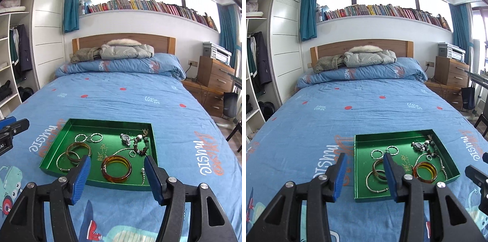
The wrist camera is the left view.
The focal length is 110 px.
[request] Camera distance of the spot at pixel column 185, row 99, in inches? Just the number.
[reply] 26.5
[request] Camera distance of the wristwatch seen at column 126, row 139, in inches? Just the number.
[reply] 13.4
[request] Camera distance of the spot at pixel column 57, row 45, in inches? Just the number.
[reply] 53.5
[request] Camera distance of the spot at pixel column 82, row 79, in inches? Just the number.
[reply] 39.1
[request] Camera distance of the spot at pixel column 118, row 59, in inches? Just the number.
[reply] 44.8
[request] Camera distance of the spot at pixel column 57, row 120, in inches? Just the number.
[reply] 17.6
